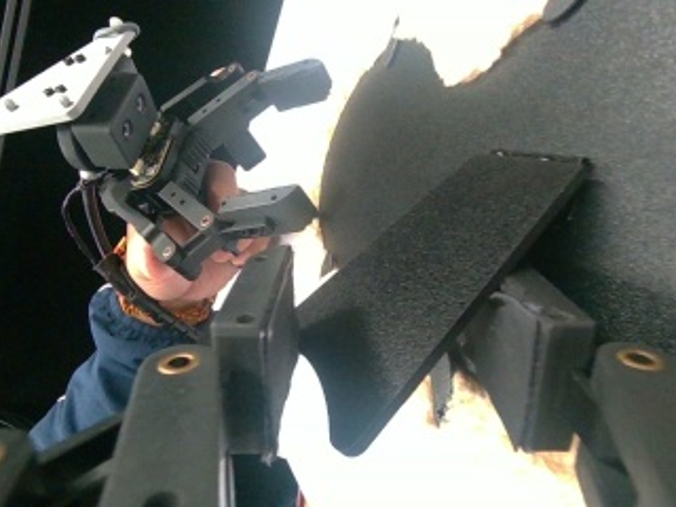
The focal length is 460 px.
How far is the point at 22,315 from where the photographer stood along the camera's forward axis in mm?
907

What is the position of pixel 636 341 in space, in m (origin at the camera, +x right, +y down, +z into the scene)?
(0.051, 0.015, 0.077)

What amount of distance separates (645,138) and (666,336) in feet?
0.119

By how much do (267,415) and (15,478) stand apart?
0.104ft

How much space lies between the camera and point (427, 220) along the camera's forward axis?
99 mm

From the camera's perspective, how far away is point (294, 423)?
0.236m

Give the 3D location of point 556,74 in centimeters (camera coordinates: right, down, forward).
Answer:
(5.0, -4.1, 10.3)

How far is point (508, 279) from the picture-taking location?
0.256 feet

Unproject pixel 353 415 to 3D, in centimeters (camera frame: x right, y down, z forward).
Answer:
(0.3, 2.6, 7.3)

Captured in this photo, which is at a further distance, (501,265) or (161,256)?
(161,256)

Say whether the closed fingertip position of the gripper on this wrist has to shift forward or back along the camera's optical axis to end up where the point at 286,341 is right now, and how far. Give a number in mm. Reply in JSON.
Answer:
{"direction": "back", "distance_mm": 31}

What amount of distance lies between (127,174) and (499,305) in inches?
8.50

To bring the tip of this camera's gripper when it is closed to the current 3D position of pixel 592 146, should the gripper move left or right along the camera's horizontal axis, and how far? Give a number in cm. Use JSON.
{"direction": "right", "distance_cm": 4.1}

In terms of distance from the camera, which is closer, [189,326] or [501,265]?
[501,265]

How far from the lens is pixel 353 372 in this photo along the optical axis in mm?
80

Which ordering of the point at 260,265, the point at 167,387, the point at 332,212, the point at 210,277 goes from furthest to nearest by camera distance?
the point at 210,277, the point at 332,212, the point at 260,265, the point at 167,387

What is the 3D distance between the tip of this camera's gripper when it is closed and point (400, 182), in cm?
5.4

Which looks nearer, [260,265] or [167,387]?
[167,387]

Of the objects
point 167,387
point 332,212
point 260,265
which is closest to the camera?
point 167,387

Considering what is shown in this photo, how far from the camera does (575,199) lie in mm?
86

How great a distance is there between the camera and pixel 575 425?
0.066 metres

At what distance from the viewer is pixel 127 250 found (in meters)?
0.277

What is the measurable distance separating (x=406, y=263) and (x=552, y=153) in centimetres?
3.9

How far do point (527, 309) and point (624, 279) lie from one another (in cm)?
2.7

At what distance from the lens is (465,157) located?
127 millimetres

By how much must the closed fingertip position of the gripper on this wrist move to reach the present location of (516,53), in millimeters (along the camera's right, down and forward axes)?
(35, -57, 4)

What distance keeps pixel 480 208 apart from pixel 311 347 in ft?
0.142
